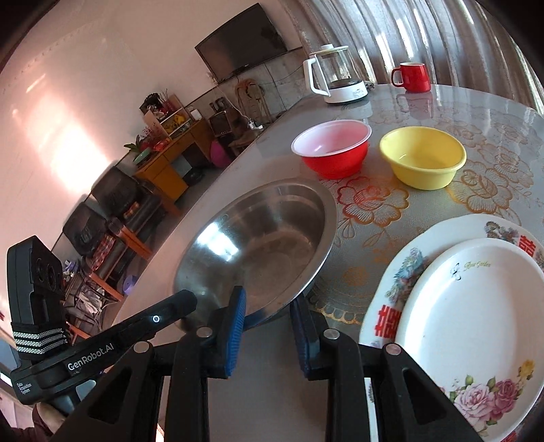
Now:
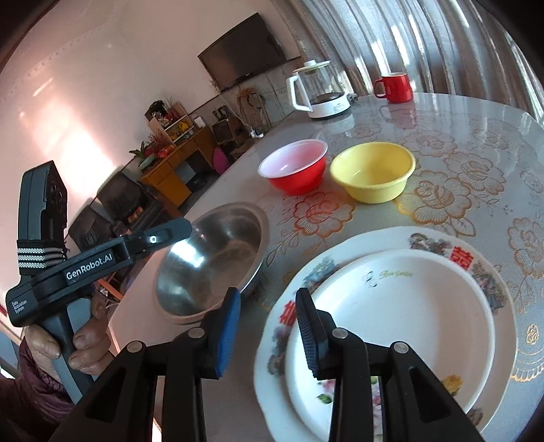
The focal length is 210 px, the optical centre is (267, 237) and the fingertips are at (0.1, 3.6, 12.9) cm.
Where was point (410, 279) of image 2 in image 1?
[489, 270]
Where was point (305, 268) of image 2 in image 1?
[393, 262]
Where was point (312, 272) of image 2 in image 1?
[402, 267]
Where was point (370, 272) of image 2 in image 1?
[457, 264]
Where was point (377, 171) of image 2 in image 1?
[422, 157]
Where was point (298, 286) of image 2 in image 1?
[390, 286]
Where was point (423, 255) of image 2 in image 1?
[499, 244]
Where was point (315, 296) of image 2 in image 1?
[415, 294]
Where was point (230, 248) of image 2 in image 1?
[269, 239]
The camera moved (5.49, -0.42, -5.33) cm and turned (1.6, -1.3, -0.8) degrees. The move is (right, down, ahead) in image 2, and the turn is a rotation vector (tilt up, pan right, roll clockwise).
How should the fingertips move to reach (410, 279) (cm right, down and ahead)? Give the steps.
In image 1: (489, 270)
Lens distortion: too large to triangulate
Depth by eye ≈ 13.7 cm
Right of the camera ≈ 11.4 cm
Down from the camera ≈ 3.4 cm
From the fingertips = (right, down, depth) - fingertips = (11.4, 3.4, 13.7) - (0.1, 3.6, 12.9) = (11.3, -0.2, 0.8) cm
Is that point where the fingertips would close? no
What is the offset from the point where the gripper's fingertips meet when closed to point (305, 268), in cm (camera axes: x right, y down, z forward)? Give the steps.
In image 1: (393, 262)
Lens distortion: too large to triangulate
Depth by eye ≈ 17.1 cm
Right of the camera = (x - centre x) * depth / focal length = (305 - 267) * 17.1 / 210 = 3.1 cm
Down from the camera = (y - centre y) * depth / focal length = (268 - 237) * 17.1 / 210 = 2.5 cm
From the fingertips = (right, down, depth) - fingertips = (3.1, 2.5, 17.1) - (0.1, 3.6, 12.9) = (3.0, -1.1, 4.2) cm
Is that point where the fingertips would close? no
